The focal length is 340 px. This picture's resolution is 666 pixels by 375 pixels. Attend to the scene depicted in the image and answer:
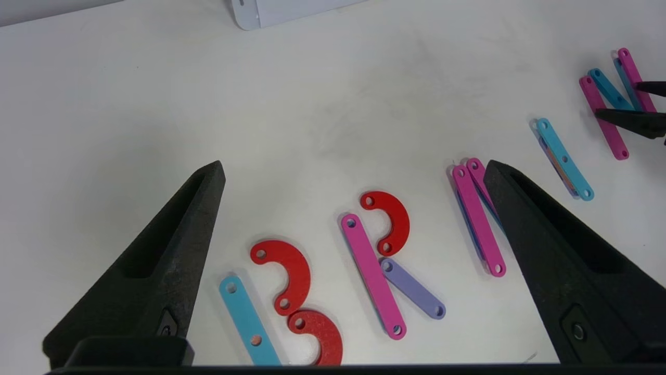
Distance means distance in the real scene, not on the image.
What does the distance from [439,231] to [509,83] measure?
0.753 ft

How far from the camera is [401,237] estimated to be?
351 millimetres

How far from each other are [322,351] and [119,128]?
0.28 metres

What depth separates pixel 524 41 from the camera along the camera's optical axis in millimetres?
465

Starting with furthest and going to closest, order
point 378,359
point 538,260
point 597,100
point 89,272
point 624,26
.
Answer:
point 624,26 → point 597,100 → point 378,359 → point 89,272 → point 538,260

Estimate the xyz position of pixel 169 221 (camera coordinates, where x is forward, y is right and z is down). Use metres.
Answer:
(0.095, -0.046, 0.010)

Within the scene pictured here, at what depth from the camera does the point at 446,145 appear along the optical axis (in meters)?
0.40

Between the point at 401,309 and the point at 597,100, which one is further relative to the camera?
the point at 597,100

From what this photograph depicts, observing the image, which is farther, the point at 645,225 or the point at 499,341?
the point at 645,225

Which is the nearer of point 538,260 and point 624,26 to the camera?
point 538,260

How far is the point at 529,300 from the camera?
380mm

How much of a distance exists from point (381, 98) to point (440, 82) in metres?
0.09

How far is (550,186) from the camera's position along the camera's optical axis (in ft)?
1.38

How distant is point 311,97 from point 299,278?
0.623ft

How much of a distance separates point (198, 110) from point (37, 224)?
16.7 centimetres

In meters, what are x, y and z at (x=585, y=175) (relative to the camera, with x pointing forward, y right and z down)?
(0.438, 0.337, -0.013)

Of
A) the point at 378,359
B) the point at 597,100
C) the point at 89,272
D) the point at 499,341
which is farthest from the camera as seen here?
the point at 597,100

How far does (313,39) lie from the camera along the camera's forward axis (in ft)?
1.26

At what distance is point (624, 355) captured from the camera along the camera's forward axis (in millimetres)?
66

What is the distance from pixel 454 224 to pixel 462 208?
2.2cm

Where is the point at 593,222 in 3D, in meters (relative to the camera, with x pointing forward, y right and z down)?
(0.426, 0.338, 0.048)

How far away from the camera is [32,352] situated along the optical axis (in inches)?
10.26

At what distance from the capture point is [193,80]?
0.34 metres
